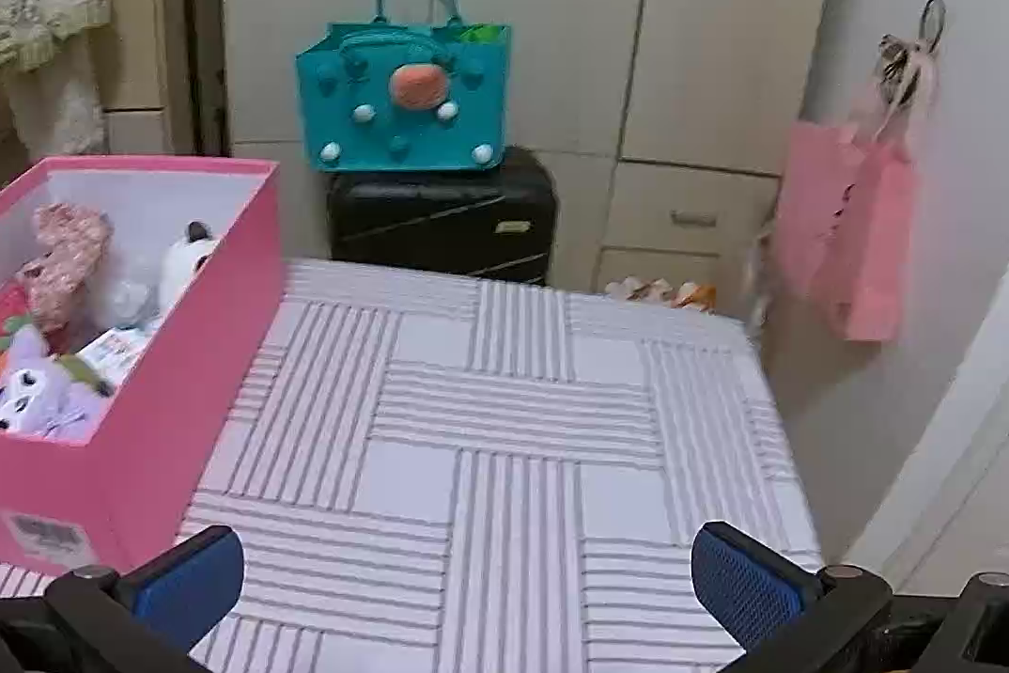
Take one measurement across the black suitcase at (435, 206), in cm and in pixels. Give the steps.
Actual size ≈ 34.4 cm
Opposite edges: (325, 194), (556, 219)
Size in the image = √((556 − 325)² + (219 − 194)²) = 232 px
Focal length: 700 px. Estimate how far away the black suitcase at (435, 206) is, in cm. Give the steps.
Depth = focal length × actual size ÷ size in the image = 700 × 34.4 ÷ 232 = 103.8 cm
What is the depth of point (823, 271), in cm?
92.2
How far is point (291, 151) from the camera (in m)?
1.15
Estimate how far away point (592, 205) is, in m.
1.24
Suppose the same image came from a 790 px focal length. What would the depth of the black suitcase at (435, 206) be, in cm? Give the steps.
Depth = focal length × actual size ÷ size in the image = 790 × 34.4 ÷ 232 = 117.1 cm
